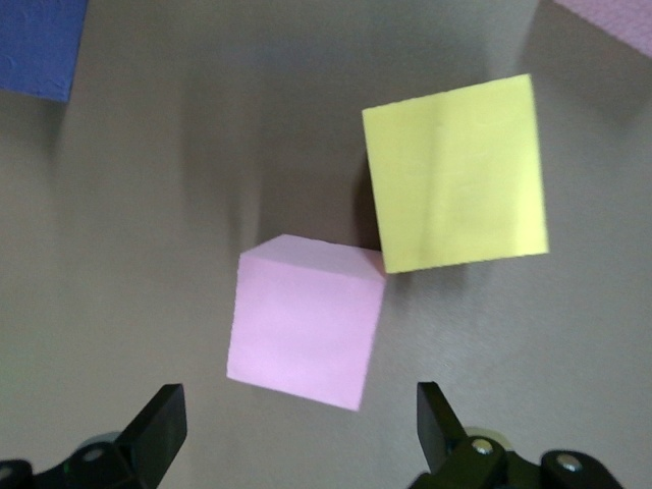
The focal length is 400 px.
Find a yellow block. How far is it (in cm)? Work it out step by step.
Pixel: (455, 175)
Edges: (446, 92), (468, 261)
Size in the image = sqrt((468 - 446)**2 + (261 - 92)**2) = 170 px
Actual size ~ 6.2 cm
Depth = focal length * actual size / size in the image = 400 * 6.2 / 170 = 14.6 cm
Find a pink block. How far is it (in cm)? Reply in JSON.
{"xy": [303, 321], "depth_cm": 16.2}
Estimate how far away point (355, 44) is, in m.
0.196
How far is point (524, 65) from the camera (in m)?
0.184
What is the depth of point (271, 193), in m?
0.219
